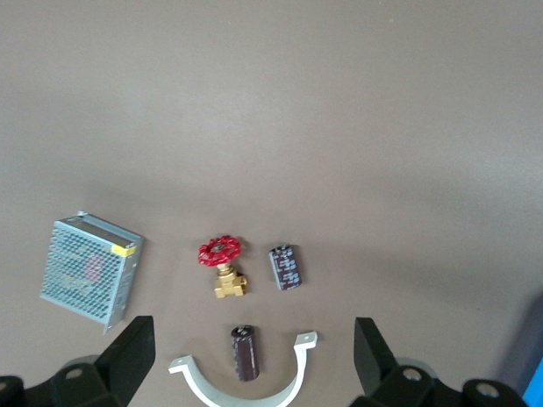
Which of point [387, 206] or point [153, 270] is the shorter distance from the camera?
a. point [153, 270]
b. point [387, 206]
b
whether point [57, 175] is farther from the viewer than point [520, 74]
a. No
b. Yes
b
What depth does the camera see point [197, 341] at?
a. 18 in
b. 30 in
c. 11 in
d. 49 in
a
Estimate how far from the lens point [227, 108] is.
a. 8 in
b. 16 in
c. 66 in
d. 32 in
b
